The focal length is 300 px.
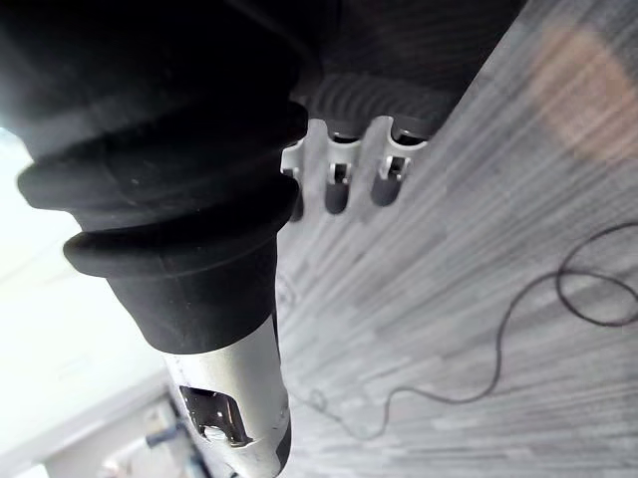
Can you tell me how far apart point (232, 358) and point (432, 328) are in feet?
2.536

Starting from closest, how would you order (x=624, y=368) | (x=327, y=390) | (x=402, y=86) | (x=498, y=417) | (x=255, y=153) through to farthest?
(x=255, y=153) < (x=402, y=86) < (x=624, y=368) < (x=498, y=417) < (x=327, y=390)

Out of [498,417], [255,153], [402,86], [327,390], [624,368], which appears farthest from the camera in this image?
[327,390]

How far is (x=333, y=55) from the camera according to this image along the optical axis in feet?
0.276

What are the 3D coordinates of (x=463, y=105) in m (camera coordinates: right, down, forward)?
(0.264, -0.254, 0.523)

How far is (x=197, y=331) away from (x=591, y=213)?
0.593 m

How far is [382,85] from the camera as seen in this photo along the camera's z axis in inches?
3.88

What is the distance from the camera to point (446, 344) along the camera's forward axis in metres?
0.736

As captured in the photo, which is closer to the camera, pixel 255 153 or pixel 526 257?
pixel 255 153

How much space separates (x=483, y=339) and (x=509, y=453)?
303 mm

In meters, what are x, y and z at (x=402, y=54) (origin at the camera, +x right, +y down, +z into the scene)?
(0.027, -0.058, 0.088)

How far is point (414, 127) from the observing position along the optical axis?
0.124 m

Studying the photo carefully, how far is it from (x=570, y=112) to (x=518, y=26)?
0.475ft

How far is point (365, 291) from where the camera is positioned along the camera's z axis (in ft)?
2.904

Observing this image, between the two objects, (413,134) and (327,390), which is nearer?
(413,134)

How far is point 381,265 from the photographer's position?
0.803 metres

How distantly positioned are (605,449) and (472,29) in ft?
2.661

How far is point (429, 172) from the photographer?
61.3 centimetres

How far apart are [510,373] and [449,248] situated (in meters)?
0.297

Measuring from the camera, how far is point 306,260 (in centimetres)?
105.3

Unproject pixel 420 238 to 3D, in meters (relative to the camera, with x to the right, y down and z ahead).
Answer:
(0.250, -0.029, 0.689)

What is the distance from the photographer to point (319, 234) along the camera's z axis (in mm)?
952

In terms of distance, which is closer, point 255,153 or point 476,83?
point 255,153
